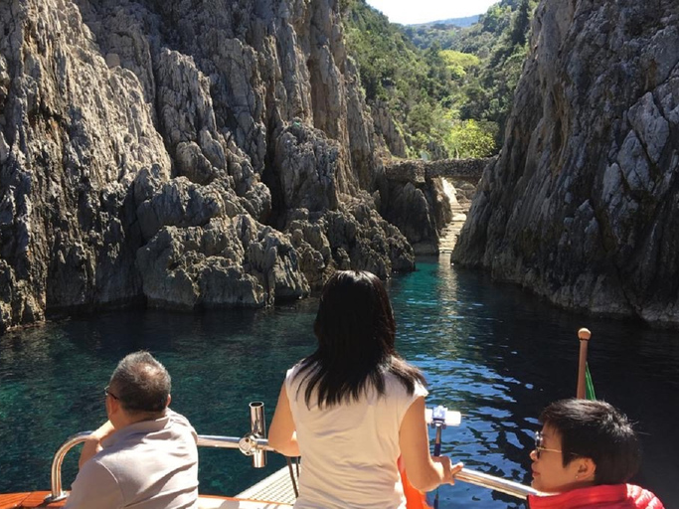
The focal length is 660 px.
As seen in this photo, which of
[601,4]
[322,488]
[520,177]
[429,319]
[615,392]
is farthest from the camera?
[520,177]

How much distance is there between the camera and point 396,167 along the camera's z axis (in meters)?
61.1

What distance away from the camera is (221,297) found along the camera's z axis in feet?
98.1

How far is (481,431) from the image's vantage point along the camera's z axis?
48.2 feet

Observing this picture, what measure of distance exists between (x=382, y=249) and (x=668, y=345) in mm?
22817

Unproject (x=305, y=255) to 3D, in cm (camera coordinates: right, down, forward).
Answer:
(-186, 8, 3618)

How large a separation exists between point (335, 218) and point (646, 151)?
18643mm

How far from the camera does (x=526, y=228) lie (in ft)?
123

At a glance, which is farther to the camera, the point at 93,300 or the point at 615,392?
the point at 93,300

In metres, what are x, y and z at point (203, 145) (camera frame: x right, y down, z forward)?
(-7.69, -6.14, 37.10)

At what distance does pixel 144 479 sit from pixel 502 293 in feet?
110

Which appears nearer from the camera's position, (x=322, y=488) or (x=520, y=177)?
(x=322, y=488)

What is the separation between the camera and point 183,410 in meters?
15.9

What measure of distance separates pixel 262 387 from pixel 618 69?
76.1 feet

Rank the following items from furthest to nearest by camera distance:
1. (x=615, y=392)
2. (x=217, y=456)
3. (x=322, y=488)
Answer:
(x=615, y=392) > (x=217, y=456) > (x=322, y=488)

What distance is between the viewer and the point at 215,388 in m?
17.8

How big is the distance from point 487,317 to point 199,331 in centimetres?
1226

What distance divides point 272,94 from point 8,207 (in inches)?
903

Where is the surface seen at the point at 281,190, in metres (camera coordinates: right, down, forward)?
(-3.72, -4.14, 42.48)

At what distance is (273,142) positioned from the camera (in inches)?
1724

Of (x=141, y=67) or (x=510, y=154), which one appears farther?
(x=510, y=154)

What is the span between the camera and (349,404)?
3588 mm

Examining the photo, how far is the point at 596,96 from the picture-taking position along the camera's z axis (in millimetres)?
31664
